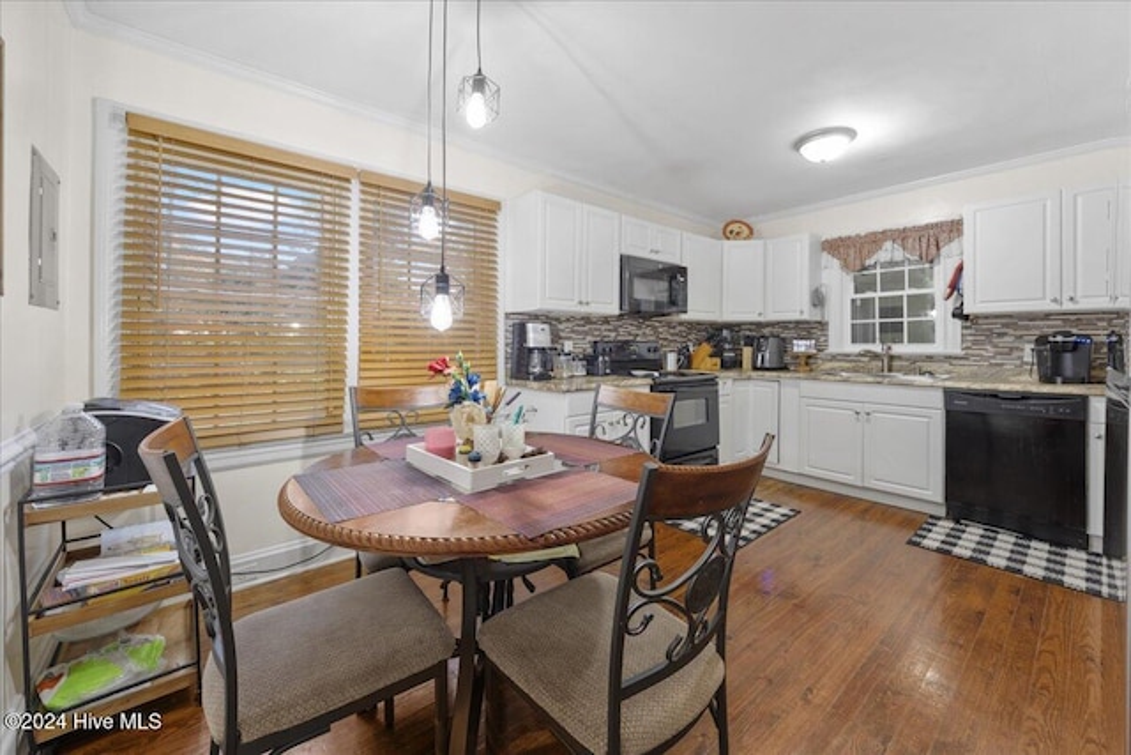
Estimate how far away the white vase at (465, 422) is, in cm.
143.4
